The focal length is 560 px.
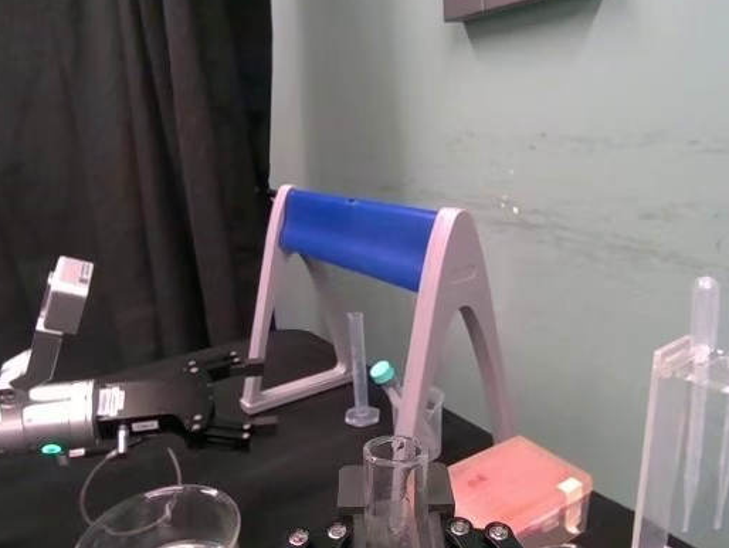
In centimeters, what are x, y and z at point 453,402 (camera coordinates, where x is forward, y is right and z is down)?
(108.2, 17.2, 25.0)

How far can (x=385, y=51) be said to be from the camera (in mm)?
1062

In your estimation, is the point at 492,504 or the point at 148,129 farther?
the point at 148,129

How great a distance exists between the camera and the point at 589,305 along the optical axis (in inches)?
31.48

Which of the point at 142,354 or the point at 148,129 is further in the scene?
the point at 142,354

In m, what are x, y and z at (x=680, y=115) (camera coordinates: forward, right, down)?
(0.648, 0.365, -0.183)

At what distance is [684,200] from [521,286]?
0.29 m

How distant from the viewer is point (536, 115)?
810 millimetres

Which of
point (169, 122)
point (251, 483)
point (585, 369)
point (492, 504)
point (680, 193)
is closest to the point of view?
point (492, 504)

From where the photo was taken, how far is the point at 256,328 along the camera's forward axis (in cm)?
68.2

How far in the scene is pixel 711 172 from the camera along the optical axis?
63.1 cm

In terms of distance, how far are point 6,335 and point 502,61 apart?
3.770 feet

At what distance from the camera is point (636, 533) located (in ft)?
1.33

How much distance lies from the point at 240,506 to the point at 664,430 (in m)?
0.37

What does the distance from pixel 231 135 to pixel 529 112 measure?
515 mm

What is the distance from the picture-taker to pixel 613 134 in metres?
0.72

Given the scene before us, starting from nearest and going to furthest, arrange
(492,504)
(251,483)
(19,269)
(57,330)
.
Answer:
(57,330) → (492,504) → (251,483) → (19,269)

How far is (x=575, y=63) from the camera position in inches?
29.37

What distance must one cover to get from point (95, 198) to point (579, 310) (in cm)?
98.7

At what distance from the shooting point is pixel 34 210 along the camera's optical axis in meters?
1.17

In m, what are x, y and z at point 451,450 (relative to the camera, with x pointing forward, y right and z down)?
(0.598, 0.094, 0.191)

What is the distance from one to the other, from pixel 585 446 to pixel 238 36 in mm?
1034

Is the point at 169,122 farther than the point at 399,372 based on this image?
No
